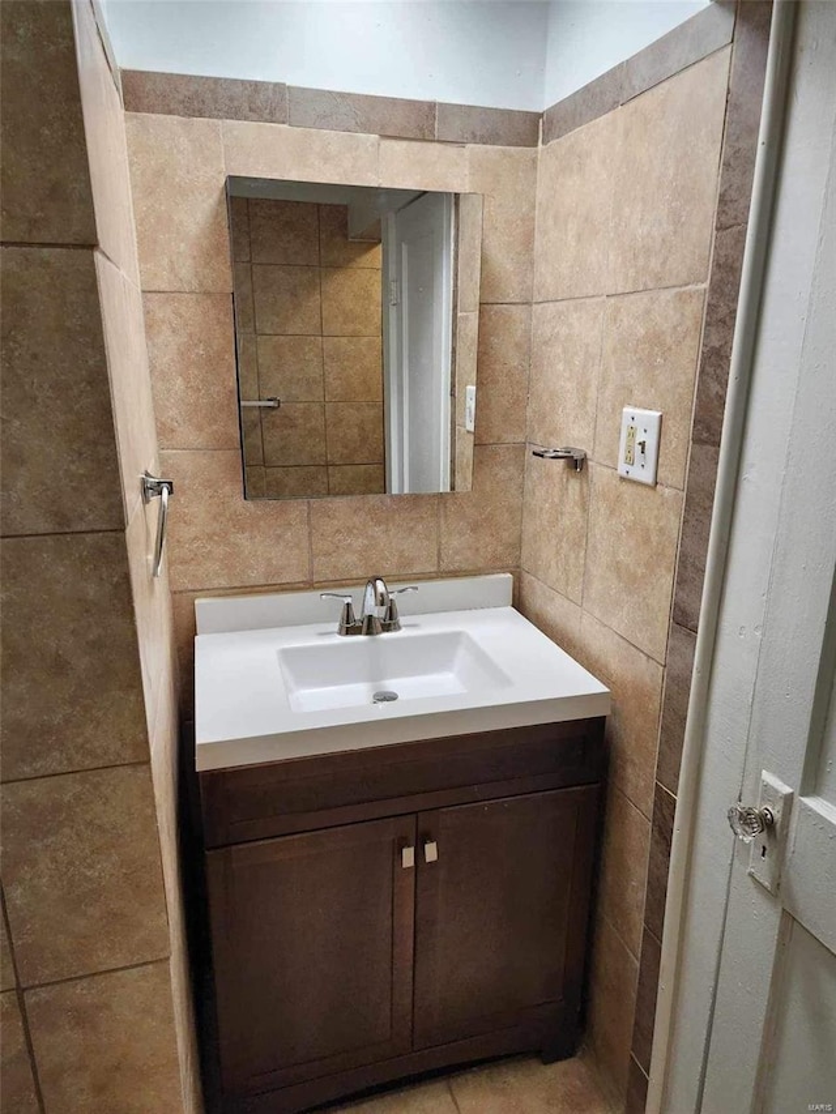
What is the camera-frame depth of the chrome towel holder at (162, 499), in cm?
108.6
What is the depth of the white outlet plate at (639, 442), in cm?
124.1
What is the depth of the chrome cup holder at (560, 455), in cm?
145.5
